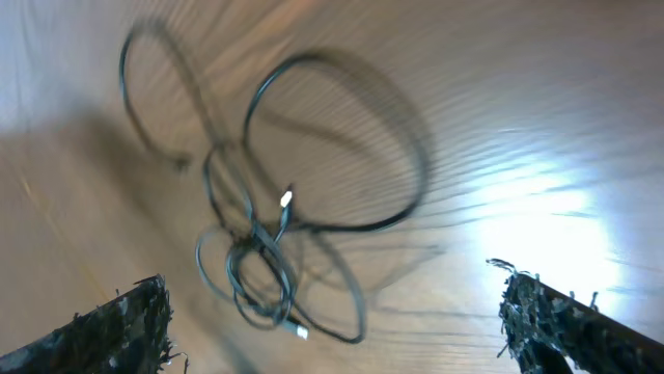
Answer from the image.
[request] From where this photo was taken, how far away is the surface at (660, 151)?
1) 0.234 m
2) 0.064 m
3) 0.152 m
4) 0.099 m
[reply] 3
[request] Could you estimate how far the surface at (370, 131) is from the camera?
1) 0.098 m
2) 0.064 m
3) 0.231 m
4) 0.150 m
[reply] 3
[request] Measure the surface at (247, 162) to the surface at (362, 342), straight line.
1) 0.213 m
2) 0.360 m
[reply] 1
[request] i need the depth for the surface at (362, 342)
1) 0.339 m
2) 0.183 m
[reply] 1
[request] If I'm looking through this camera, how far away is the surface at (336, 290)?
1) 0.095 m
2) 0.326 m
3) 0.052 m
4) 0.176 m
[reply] 2
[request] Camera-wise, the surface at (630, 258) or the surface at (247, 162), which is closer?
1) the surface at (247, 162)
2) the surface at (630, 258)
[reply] 2
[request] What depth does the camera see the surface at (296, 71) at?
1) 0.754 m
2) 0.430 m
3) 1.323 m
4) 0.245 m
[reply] 4
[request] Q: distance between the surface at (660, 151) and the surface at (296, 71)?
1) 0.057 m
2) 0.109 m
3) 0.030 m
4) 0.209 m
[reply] 4
